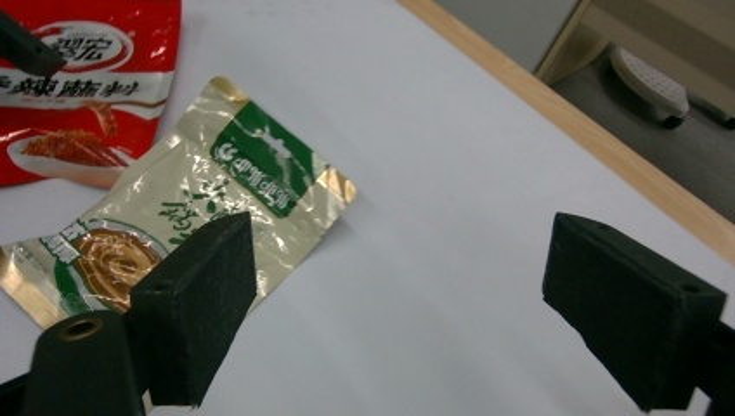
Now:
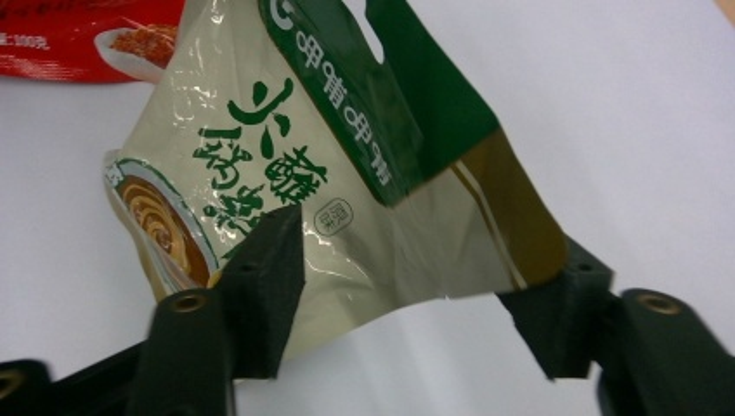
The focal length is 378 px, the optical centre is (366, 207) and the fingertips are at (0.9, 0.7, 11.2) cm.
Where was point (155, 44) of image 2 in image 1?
[64, 144]
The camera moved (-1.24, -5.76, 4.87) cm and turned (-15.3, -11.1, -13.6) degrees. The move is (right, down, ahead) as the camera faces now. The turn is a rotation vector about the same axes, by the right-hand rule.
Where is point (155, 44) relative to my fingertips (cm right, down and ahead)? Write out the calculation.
Match in image 1: (64, 144)
Lens distortion: small
With the camera's turn undone = (64, 144) rotated by (15.3, 11.1, 13.6) degrees = (179, -14)
Parallax in y = -14 - 44 = -58 px
Pixels from centre = -14 - 207 = -221 px
Depth = (focal length * move down - pixels from centre * move ahead) / parallax = (378 * (-5.76) - (-221) * 4.87) / (-58) = (-2177.28 - (-1076.27)) / (-58) = -1101.01 / (-58) = 19.0 cm
Right of the camera: about -10.8 cm
Down from the camera: about -8.3 cm
From the fingertips = (right, down, depth) - fingertips = (-10.8, -8.3, 19.0) - (0.9, 0.7, 11.2) = (-11.7, -9.0, 7.8) cm
If I closed now, would that point be between the fingertips? no
